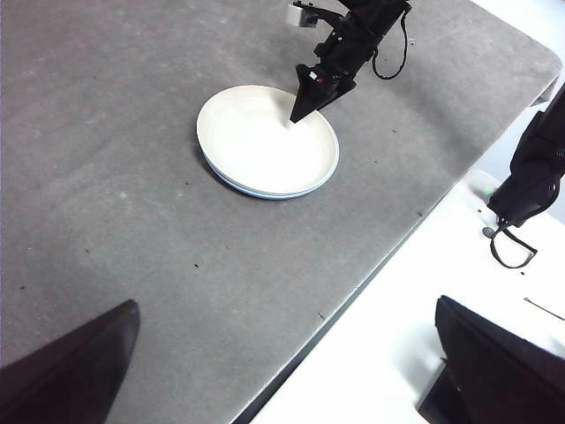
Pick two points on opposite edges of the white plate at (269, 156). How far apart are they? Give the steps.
Real size: about 20.5 cm
Edge pixels: (206, 103), (324, 181)
Apparent size = sqrt((324 - 206)^2 + (181 - 103)^2) = 141 px
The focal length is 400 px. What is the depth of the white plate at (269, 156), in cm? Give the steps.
Distance = focal length * real size / apparent size = 400 * 20.5 / 141 = 58.2 cm
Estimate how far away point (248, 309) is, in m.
0.458
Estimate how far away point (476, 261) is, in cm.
54.4
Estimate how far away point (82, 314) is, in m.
0.426
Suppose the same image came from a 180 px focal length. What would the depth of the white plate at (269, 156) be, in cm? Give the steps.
Distance = focal length * real size / apparent size = 180 * 20.5 / 141 = 26.2 cm
